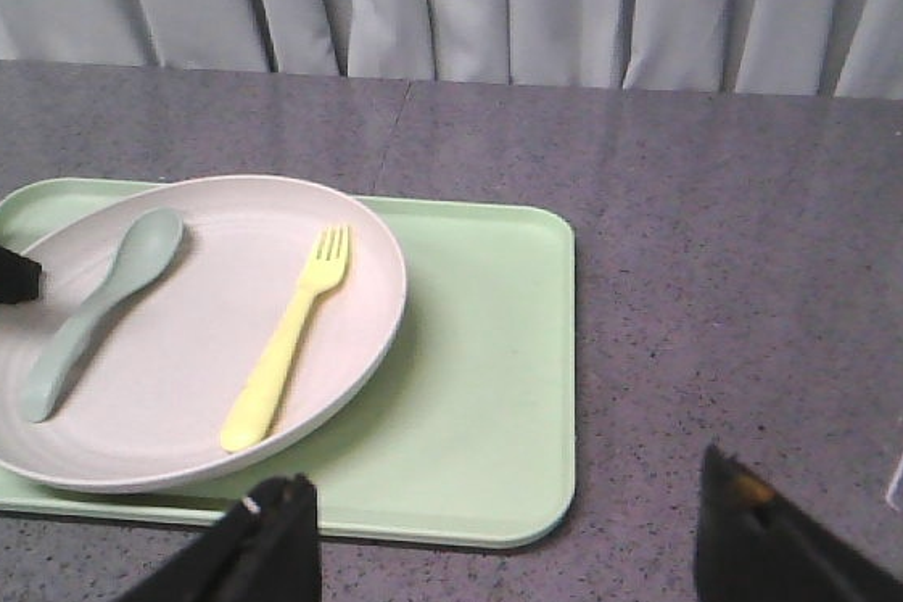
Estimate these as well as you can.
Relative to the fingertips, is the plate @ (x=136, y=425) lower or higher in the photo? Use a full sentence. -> In the photo, the plate @ (x=136, y=425) appears higher than the fingertips.
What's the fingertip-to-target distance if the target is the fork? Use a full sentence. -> The fork sits 0.298 metres from the gripper's fingertips.
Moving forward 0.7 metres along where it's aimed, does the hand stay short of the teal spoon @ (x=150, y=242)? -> no
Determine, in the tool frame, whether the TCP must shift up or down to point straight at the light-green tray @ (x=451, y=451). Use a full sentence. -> In the tool frame, pointing straight at the light-green tray @ (x=451, y=451) requires the gripper to move down.
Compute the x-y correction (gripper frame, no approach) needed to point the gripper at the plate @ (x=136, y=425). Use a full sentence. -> The sideways and vertical offset from the gripper's axis to the plate @ (x=136, y=425) is 0.176 metres left and 0.117 metres down.
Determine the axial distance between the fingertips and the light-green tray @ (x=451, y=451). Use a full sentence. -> The axial distance from the jaws to the light-green tray is 0.234 metres.
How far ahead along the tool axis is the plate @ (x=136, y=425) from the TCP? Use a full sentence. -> In the gripper's forward direction, the gap from the tips to the plate measures 0.245 metres.
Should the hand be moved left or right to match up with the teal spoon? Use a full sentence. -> Relative to the gripper, the teal spoon is on the left.
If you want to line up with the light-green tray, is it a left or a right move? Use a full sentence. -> To reach the light-green tray, the hand has to go left.
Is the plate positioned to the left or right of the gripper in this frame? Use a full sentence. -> Relative to the end effector, the plate falls on the left.
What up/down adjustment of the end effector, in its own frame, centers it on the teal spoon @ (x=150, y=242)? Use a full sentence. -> The up/down move of the end effector in its own frame that lines it up with the teal spoon @ (x=150, y=242) is 0.058 metres down.
